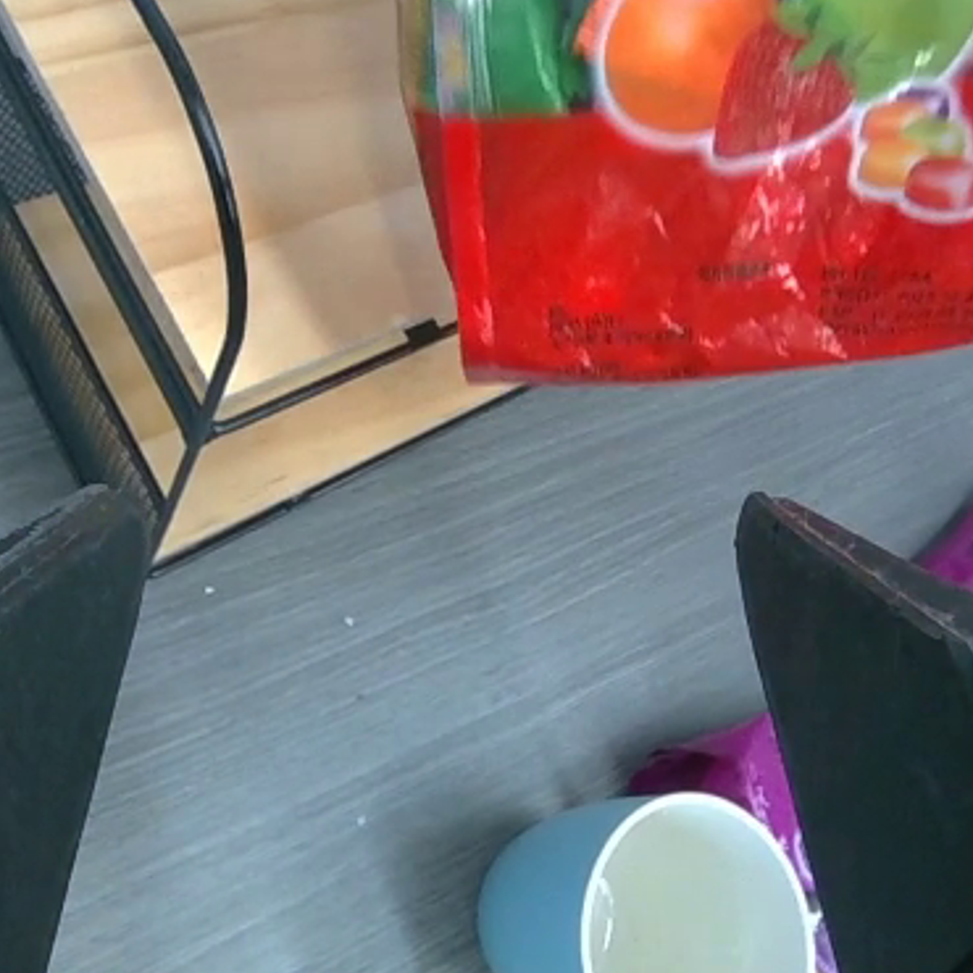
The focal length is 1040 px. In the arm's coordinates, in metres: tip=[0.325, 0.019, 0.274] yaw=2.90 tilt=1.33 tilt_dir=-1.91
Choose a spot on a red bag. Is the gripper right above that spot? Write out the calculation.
Red bag: at (774, 61)
Where the gripper would land: (189, 719)
Error right in the picture ≈ 0.057 m
Error up in the picture ≈ 0.083 m
Picture right, in the arm's axes = (cos(yaw), sin(yaw)) = (cos(2.90), sin(2.90)) = (-0.971, 0.239)
Picture up, in the arm's axes = (-sin(yaw), cos(yaw)) = (-0.239, -0.971)
Move = error right × picture right + error up × picture up = 0.057 × (-0.971, 0.239) + 0.083 × (-0.239, -0.971) = (-0.075, -0.067) m
Goal = tip + move = (0.325, 0.019) + (-0.075, -0.067) = (0.250, -0.048) m
Length of the move = √((-0.075)² + (-0.067)²) = 0.101 m
Lined up (within 0.02 m)? 0.101 ≥ 0.02, so no
